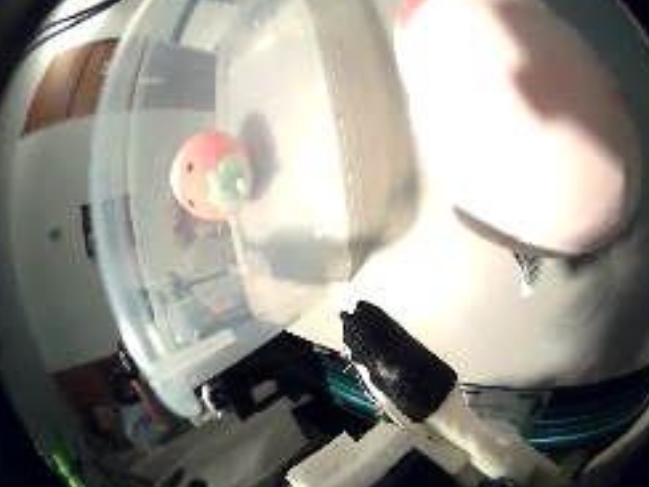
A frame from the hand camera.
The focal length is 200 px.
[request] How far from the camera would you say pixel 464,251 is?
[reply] 12.8 cm.
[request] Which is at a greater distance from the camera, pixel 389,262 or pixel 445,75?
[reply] Pixel 389,262.
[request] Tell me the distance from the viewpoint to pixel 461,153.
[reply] 11.4 cm.
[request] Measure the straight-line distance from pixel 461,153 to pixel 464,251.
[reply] 7.2 cm.
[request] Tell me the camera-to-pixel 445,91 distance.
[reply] 10.7 cm.
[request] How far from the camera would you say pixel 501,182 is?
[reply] 10.0 cm.
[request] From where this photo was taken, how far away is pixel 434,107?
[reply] 11.6 cm.
